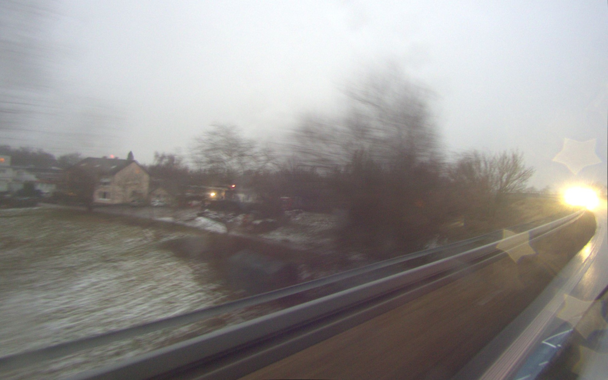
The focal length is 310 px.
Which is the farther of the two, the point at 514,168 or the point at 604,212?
the point at 514,168

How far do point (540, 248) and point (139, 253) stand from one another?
30.9 metres

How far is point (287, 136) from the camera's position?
8913 millimetres

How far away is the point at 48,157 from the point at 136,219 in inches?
1911

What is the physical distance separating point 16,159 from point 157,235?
106 feet

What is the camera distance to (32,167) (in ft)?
29.2

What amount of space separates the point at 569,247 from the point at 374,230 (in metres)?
5.01

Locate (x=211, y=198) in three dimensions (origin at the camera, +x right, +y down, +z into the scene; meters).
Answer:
(-10.18, 1.29, 36.09)

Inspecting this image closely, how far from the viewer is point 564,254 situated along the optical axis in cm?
766

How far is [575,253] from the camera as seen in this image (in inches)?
303

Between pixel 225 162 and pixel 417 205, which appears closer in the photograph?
pixel 417 205

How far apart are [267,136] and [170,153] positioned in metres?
30.4

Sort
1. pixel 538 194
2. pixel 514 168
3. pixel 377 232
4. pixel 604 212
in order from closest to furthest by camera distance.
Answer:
pixel 377 232 < pixel 604 212 < pixel 514 168 < pixel 538 194

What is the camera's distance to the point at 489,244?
52.4 ft

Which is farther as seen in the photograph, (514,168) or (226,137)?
(226,137)

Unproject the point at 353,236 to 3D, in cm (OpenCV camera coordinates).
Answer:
(145, 131, 850)

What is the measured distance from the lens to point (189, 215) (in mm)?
38710

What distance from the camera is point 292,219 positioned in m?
9.66

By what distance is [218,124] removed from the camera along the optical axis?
34.7m

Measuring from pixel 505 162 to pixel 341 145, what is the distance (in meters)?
26.2

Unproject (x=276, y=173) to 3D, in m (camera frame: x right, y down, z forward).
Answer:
(-0.71, -0.37, 9.41)

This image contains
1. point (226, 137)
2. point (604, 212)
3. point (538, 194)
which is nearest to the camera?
point (604, 212)

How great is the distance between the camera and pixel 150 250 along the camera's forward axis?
31483 mm
